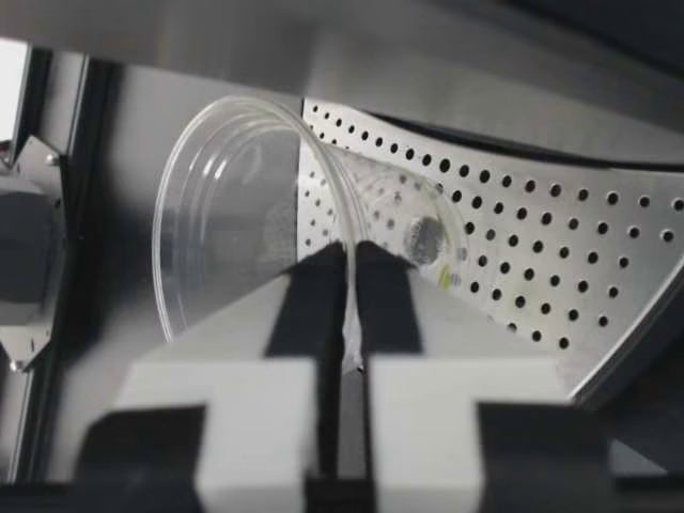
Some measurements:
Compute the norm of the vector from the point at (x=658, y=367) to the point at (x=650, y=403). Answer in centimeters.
Close to 1.1 centimeters.

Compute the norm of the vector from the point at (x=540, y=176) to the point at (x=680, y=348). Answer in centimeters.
Close to 6.4 centimeters.

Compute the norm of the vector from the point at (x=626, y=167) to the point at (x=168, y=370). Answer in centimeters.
Close to 15.2 centimeters.

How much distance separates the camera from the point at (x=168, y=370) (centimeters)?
Looks like 7.1 centimeters.

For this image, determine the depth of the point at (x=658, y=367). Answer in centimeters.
20.2 centimeters, roughly.

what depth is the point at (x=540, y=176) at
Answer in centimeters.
The point at (x=540, y=176) sits about 20.4 centimeters away.

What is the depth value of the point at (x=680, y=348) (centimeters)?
It's roughly 19.8 centimeters from the lens.

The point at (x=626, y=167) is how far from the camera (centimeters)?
It's about 18.3 centimeters away.

